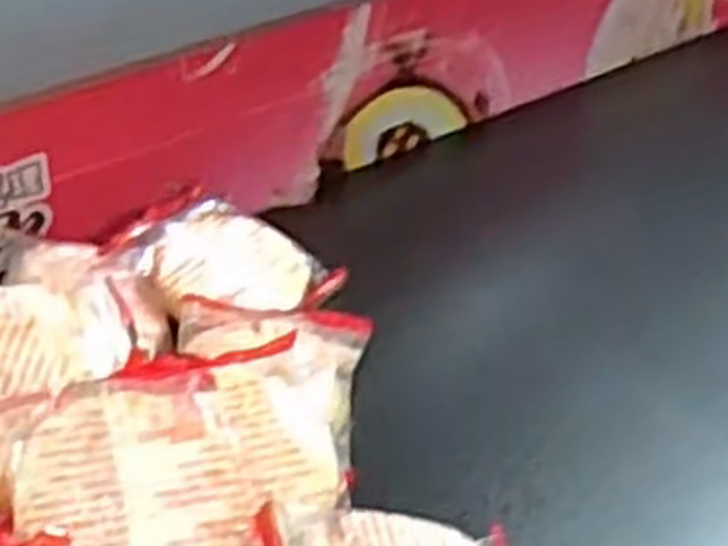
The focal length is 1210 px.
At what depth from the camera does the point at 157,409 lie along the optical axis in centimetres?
44.6

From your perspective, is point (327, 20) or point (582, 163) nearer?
point (327, 20)

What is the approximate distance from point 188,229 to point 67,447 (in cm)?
19.7

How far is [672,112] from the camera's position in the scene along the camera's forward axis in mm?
945

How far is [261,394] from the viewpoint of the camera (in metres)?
0.485

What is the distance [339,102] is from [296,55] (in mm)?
46

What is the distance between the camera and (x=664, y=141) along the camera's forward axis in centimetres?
94.4

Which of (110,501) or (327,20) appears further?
(327,20)

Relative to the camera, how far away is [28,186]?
585 mm

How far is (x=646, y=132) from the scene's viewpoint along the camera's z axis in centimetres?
93.1

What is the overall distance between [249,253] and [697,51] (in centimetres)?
48.2

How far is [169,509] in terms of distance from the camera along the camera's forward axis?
1.381 feet

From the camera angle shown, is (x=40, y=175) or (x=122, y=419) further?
(x=40, y=175)

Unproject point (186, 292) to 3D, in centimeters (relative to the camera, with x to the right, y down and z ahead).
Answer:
(-8.7, 1.0, 58.0)

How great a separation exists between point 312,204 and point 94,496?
33.4 cm

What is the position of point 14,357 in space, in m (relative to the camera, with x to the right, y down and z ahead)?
(-0.140, 0.034, 0.469)

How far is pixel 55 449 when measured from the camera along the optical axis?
43.0 cm

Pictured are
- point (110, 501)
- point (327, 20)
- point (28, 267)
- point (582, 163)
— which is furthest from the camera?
point (582, 163)

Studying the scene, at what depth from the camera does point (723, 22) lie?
94.1 cm

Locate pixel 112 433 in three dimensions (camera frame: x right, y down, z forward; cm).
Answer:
(-9.4, 6.0, 43.9)

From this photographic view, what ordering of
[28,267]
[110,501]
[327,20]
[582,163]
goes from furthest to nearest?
1. [582,163]
2. [327,20]
3. [28,267]
4. [110,501]

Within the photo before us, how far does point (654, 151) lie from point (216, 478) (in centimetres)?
59.1

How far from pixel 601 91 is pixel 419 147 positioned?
18.7 centimetres
